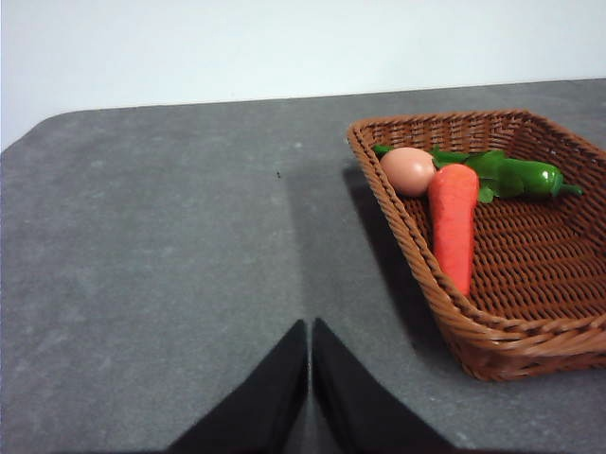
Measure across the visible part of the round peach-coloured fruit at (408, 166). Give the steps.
Physical size ~ 4.7 cm
Opposite edges: (399, 147), (422, 193)
Size in the image = sqrt((422 - 399)**2 + (193 - 147)**2) = 51 px
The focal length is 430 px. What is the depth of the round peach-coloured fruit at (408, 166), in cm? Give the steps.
Distance from the camera = focal length * physical size / size in the image = 430 * 4.7 / 51 = 39.6 cm
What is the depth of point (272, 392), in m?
0.08
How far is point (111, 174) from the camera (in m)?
0.49
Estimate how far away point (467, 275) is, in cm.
27.4
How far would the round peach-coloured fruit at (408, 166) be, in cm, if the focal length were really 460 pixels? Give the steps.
Distance from the camera = focal length * physical size / size in the image = 460 * 4.7 / 51 = 42.4 cm
